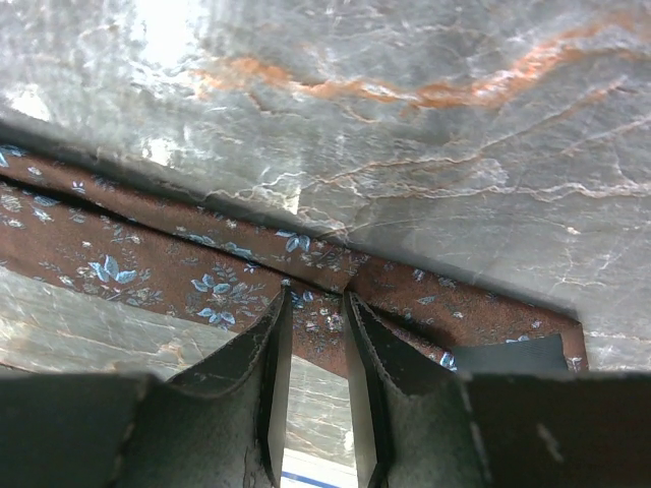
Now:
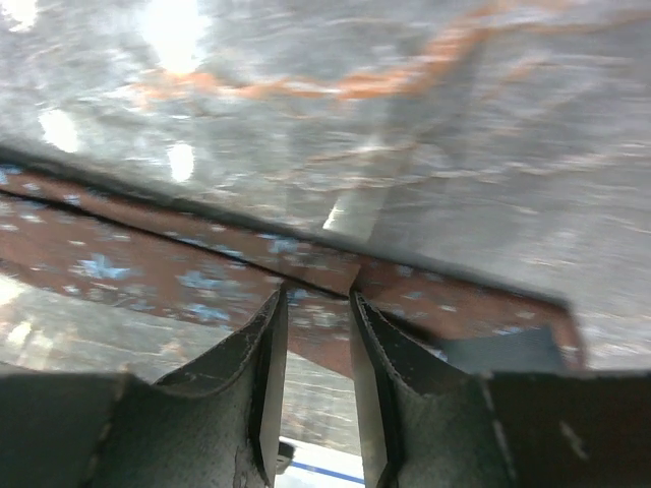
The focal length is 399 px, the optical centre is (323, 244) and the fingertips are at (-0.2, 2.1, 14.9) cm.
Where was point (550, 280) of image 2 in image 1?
[578, 298]
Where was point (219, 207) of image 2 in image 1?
[253, 206]
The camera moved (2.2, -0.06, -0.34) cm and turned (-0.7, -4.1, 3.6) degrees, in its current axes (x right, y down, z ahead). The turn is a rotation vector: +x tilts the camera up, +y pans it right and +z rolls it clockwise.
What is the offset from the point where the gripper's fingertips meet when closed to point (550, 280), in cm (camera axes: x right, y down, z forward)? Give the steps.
In image 1: (578, 298)
Lens distortion: small
Without the rotation = (578, 298) rotated by (0.7, 4.1, -3.6) degrees = (623, 278)
Parallax in x = 623 − 550 = 73 px
Pixels from centre = 623 − 323 = 300 px
Depth = (focal length × move right − pixels from centre × move ahead) / parallax = (399 × 2.2 − 300 × (-0.34)) / 73 = (877.8 − (-102)) / 73 = 979.8 / 73 = 13.4 cm
Right of the camera = (x − centre x) × depth / focal length = (550 − 323) × 13.4 / 399 = 7.6 cm
Down from the camera = (y − centre y) × depth / focal length = (280 − 244) × 13.4 / 399 = 1.2 cm
From the fingertips = (right, down, depth) − fingertips = (7.6, 1.2, 13.4) − (-0.2, 2.1, 14.9) = (7.8, -0.9, -1.5) cm
Is that point where the fingertips would close? no
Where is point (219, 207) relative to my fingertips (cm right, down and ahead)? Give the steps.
In image 1: (253, 206)
Lens distortion: small
Without the rotation = (253, 206) rotated by (0.7, 4.1, -3.6) degrees = (280, 205)
Parallax in x = 280 − 219 = 61 px
Pixels from centre = 280 − 323 = -43 px
Depth = (focal length × move right − pixels from centre × move ahead) / parallax = (399 × 2.2 − (-43) × (-0.34)) / 61 = (877.8 − 14.62) / 61 = 863.18 / 61 = 14.2 cm
Right of the camera = (x − centre x) × depth / focal length = (219 − 323) × 14.2 / 399 = -3.7 cm
Down from the camera = (y − centre y) × depth / focal length = (207 − 244) × 14.2 / 399 = -1.3 cm
From the fingertips = (right, down, depth) − fingertips = (-3.7, -1.3, 14.2) − (-0.2, 2.1, 14.9) = (-3.5, -3.4, -0.7) cm
Is that point where the fingertips would close? no
